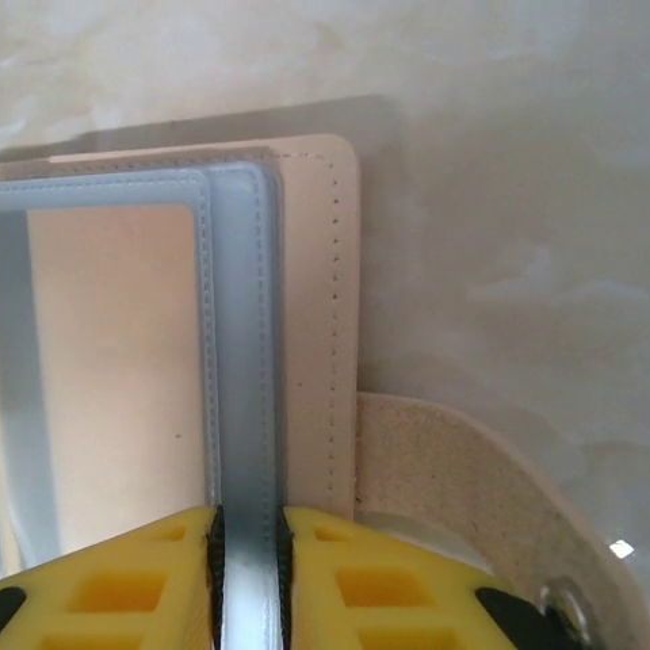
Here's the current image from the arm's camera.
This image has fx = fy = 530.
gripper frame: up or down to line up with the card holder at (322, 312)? It's up.
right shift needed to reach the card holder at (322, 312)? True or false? True
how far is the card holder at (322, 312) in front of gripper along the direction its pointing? I'd say 0.01m.
